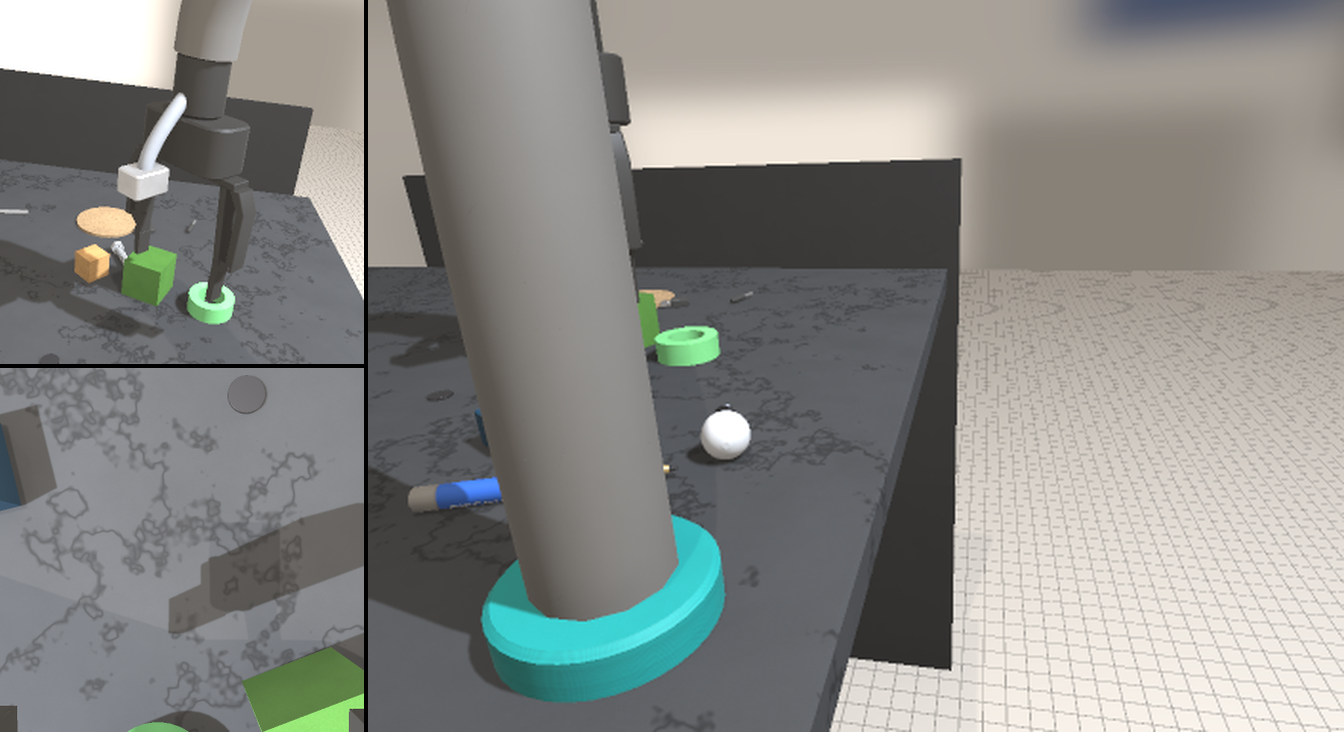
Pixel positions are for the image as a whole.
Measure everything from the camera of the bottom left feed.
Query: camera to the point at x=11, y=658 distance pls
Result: Around 6.8 inches
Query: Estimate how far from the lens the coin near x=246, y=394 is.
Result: Around 6.6 inches
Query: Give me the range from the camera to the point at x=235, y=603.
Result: Around 6.7 inches
